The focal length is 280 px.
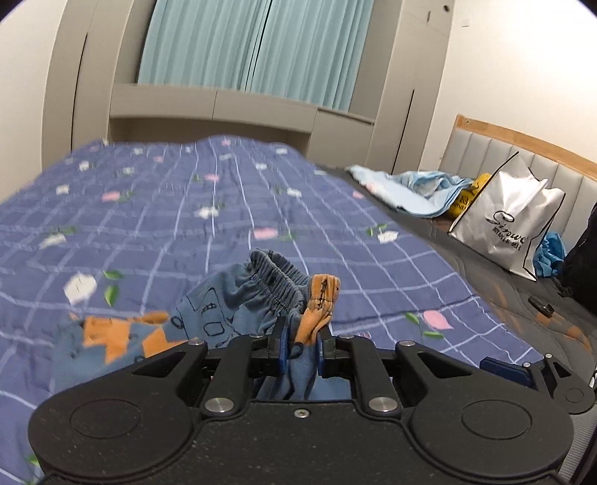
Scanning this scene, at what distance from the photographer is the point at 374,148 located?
198.1cm

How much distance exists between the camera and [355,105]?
2.108 meters

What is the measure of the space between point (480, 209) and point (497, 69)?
157.2 centimetres

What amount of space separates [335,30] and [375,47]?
1.221 feet

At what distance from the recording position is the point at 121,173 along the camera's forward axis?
2.054ft

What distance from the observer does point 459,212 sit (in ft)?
3.129

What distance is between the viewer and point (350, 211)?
0.631 meters

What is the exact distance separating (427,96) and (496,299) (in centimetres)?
206.6

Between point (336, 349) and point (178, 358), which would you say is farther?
point (336, 349)

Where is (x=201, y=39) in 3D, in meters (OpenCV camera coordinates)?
(-0.772, -1.668, 1.548)

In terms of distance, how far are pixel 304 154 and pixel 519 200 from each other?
4.929 feet

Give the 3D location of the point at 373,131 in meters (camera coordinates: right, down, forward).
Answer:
(0.532, -0.950, 1.909)

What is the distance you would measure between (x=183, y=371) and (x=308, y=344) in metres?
0.072

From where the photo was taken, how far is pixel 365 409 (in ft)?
0.194

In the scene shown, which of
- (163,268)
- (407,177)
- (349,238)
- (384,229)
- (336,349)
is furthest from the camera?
(407,177)

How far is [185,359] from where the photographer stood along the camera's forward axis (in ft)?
0.263

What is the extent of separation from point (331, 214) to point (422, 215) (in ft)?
1.642

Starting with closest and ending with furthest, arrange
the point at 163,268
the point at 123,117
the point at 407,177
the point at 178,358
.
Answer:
1. the point at 178,358
2. the point at 163,268
3. the point at 407,177
4. the point at 123,117

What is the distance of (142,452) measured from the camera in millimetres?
39

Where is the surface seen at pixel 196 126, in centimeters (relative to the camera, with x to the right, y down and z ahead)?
(-71.6, -88.5, 163.7)

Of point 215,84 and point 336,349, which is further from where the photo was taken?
point 215,84

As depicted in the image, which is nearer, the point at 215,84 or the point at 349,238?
the point at 349,238

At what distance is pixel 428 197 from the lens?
3.777 feet
